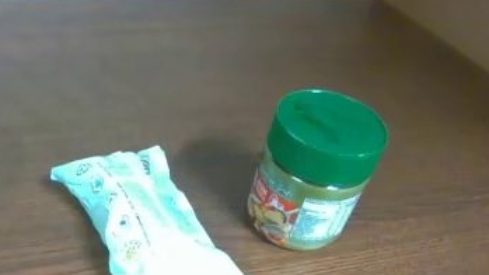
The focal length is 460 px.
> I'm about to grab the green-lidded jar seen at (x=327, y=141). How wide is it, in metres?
0.059
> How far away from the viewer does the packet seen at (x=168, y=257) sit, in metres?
0.253
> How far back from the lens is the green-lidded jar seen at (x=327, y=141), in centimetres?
25.0
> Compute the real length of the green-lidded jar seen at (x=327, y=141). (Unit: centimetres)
9.9
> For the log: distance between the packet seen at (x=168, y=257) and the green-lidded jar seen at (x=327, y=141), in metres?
0.108
